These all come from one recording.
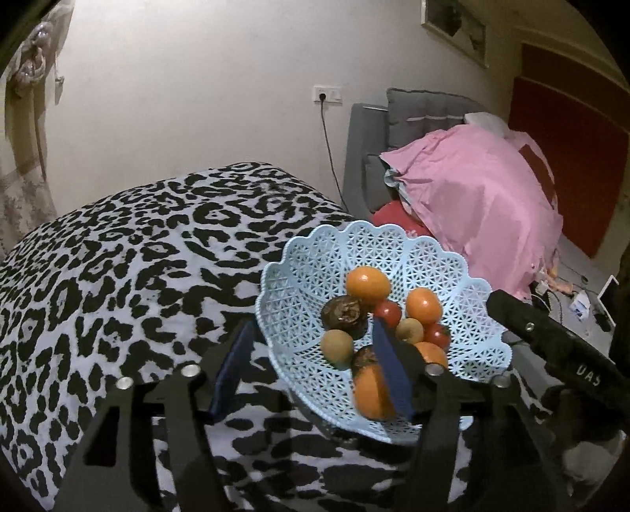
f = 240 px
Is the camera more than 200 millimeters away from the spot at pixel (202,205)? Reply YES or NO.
YES
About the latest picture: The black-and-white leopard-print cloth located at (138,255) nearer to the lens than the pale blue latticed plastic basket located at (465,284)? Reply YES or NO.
NO
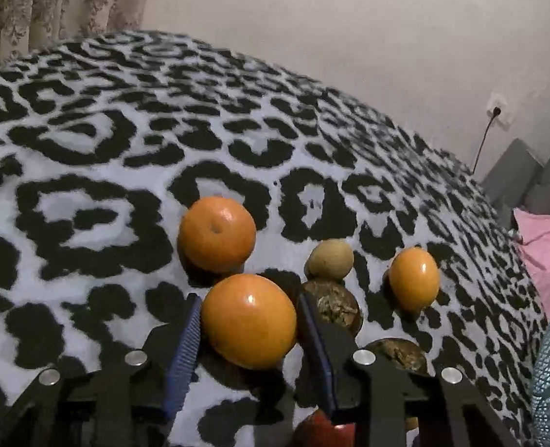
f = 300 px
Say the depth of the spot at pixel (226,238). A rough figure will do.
141 millimeters
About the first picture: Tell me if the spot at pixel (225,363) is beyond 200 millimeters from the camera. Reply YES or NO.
NO
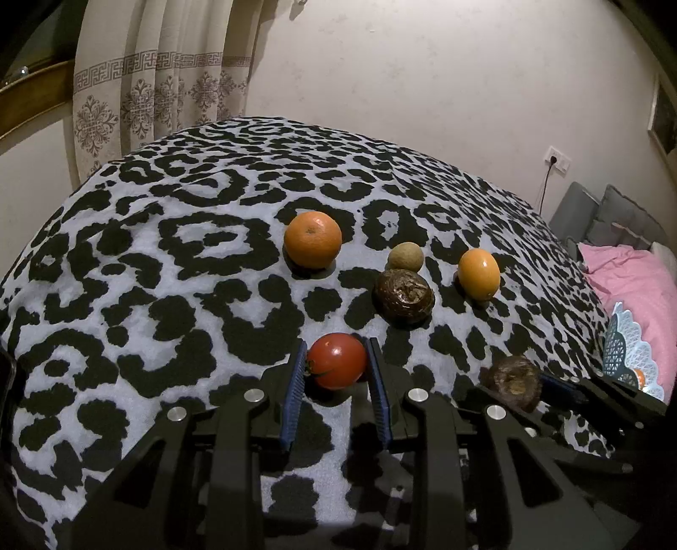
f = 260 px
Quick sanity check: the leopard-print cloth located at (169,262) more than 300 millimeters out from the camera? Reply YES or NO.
NO
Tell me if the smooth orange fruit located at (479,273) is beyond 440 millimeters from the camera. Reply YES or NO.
NO
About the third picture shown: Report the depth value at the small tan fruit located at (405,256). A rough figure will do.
187 millimeters
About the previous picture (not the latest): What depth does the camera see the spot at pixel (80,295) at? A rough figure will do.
116 millimeters
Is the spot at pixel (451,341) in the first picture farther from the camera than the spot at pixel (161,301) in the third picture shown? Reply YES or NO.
YES
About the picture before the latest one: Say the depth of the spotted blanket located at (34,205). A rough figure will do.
128 millimeters
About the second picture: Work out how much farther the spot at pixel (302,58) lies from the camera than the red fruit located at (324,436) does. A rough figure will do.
889 millimeters
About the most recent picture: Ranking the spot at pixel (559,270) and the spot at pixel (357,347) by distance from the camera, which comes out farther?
the spot at pixel (559,270)
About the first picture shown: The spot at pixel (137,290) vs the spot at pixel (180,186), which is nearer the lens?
the spot at pixel (137,290)
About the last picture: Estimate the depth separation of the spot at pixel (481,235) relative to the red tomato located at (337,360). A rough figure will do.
165 millimeters
